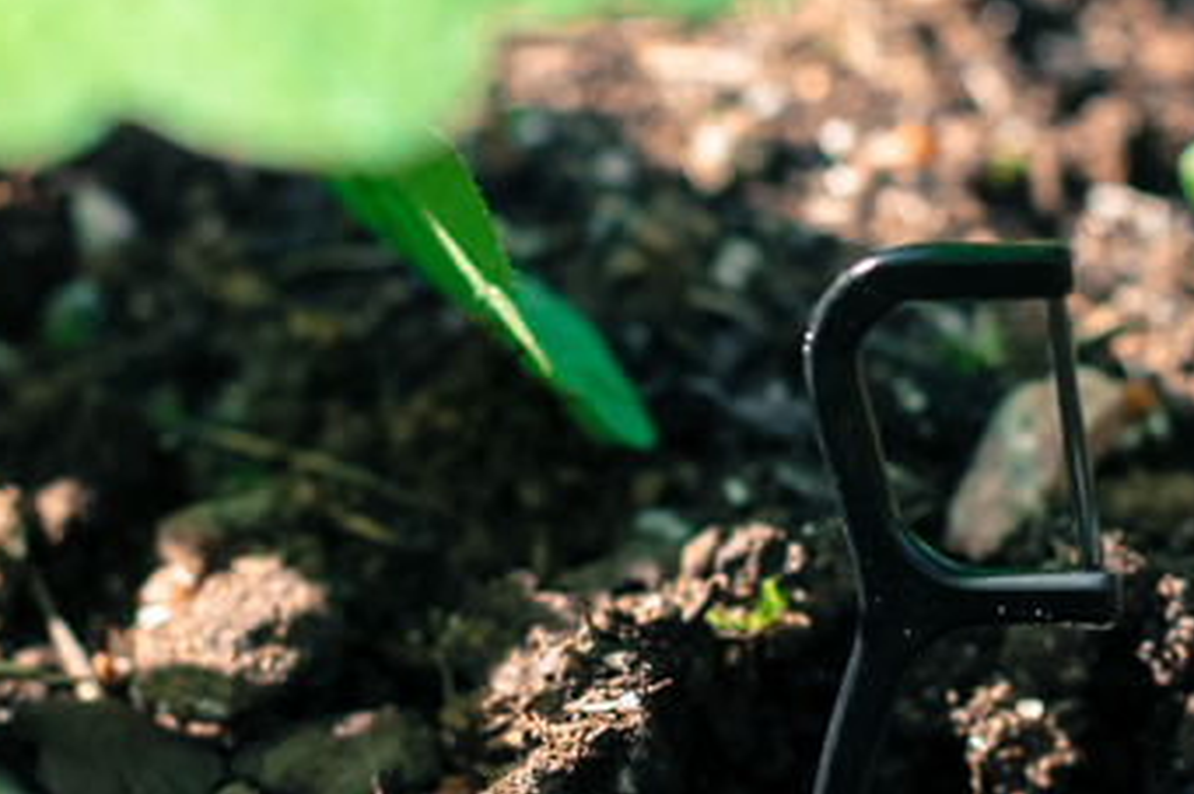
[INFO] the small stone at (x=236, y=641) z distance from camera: 23.9 centimetres
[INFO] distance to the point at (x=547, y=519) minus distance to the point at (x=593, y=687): 3.6 centimetres
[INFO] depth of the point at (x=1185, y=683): 23.4 centimetres
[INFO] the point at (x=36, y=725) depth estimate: 24.0 centimetres
